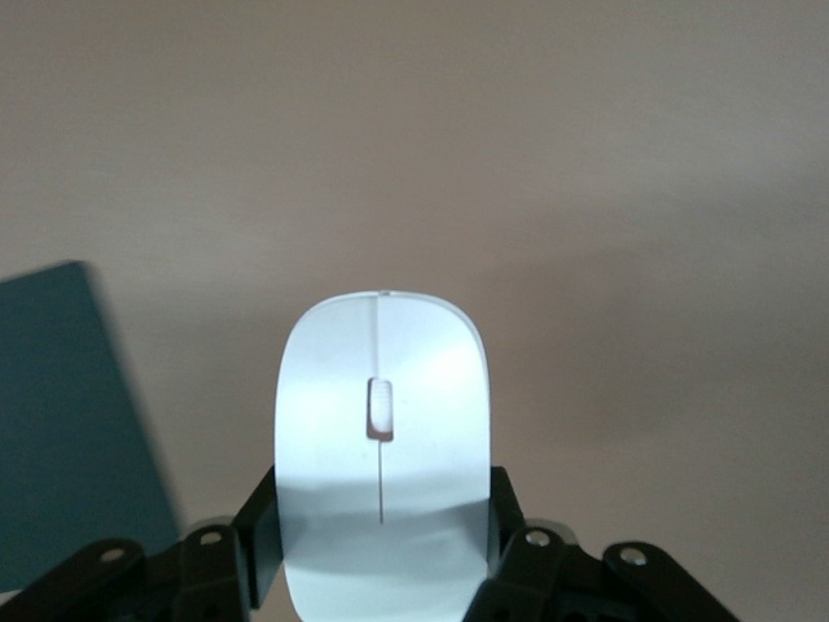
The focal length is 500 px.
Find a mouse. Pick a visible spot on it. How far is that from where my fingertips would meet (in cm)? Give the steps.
Where the fingertips would meet: pixel (387, 506), depth ~ 16.4 cm
Mouse: pixel (381, 420), depth ~ 12.4 cm
Forward = object depth - fingertip depth = 12.4 - 16.4 = -4.0 cm
Right of the fingertips ~ 0.1 cm
Down from the fingertips ~ -3.7 cm
Total distance = sqrt(forward**2 + right**2 + down**2) = sqrt((-4.0)**2 + 0.1**2 + (-3.7)**2) = 5.4 cm
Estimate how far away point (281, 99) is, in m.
0.29
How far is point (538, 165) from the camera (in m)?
0.28
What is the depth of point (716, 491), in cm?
30.5
